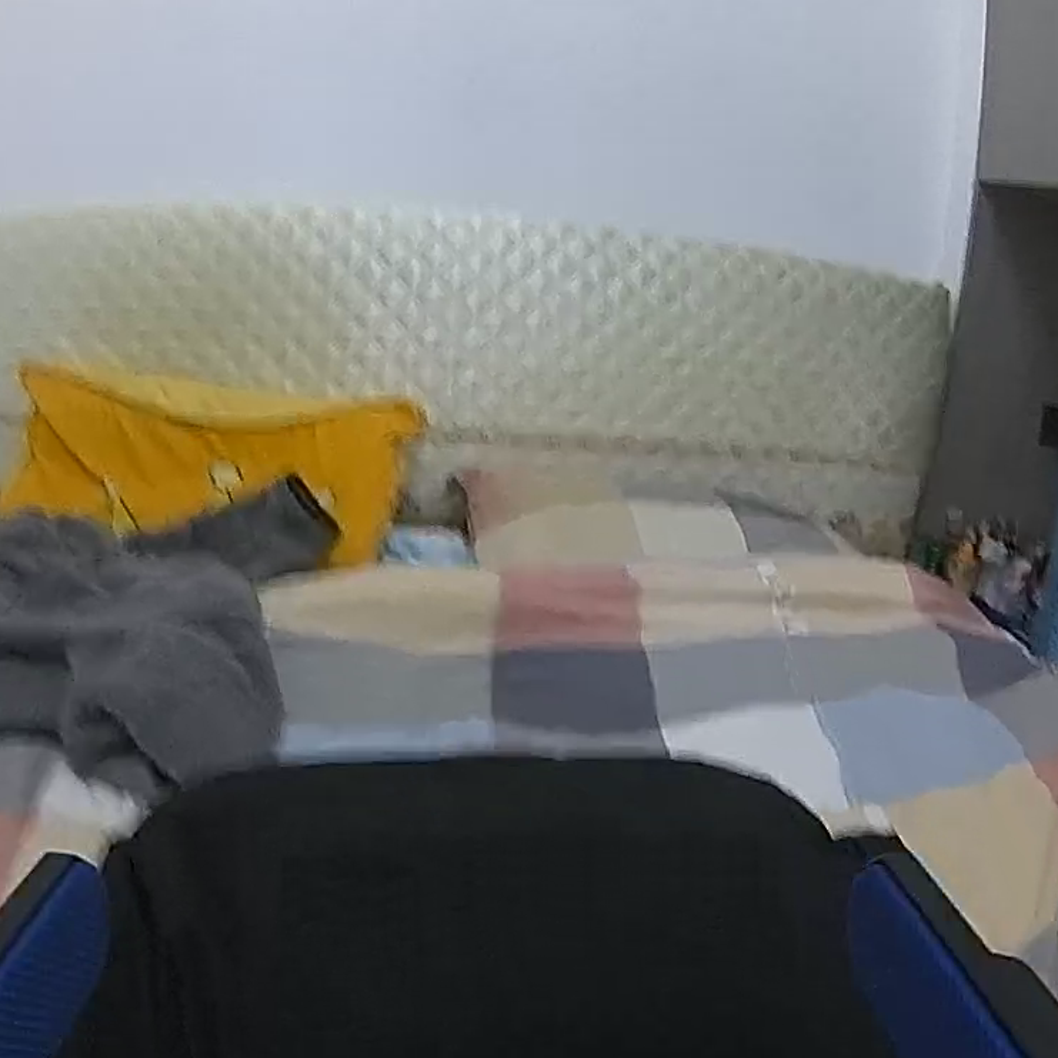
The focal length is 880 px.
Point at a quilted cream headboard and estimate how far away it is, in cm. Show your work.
Position in the image: (687, 363)
Edges: (446, 470), (461, 214)
Apparent size = √((461 − 446)² + (470 − 214)²) = 256 px
Real size ≈ 41.8 cm
Depth = focal length × real size / apparent size = 880 × 41.8 / 256 = 143.7 cm
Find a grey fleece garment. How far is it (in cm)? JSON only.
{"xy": [84, 640], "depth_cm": 79.8}
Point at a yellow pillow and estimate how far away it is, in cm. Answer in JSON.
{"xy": [116, 447], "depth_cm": 122.7}
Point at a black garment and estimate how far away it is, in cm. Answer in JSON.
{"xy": [568, 995], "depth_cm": 38.3}
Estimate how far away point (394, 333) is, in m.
1.346
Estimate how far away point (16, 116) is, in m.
1.206
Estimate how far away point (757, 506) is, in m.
1.364
